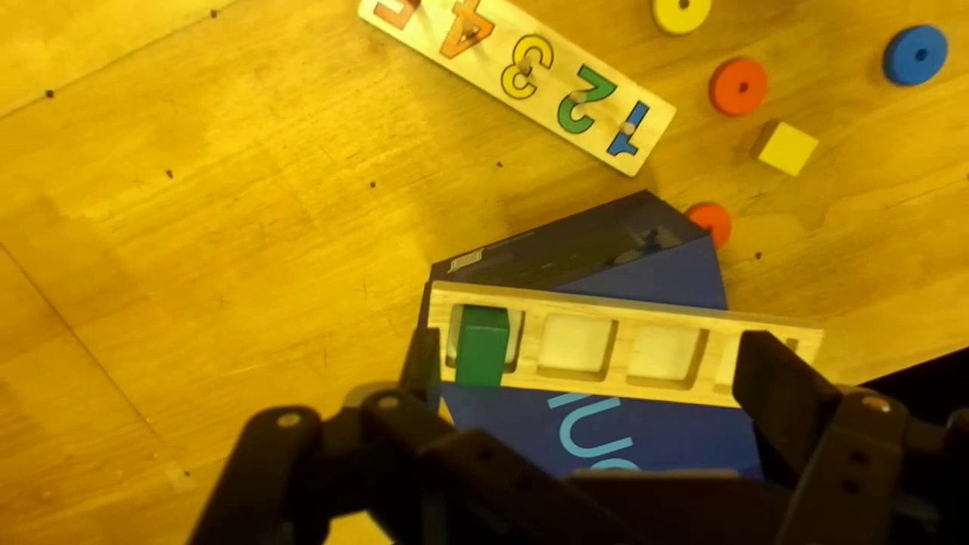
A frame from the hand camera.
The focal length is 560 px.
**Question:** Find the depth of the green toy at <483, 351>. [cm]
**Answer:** about 28.2 cm

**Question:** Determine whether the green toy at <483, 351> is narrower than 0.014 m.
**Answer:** no

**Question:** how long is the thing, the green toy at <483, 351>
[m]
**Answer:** about 0.042 m

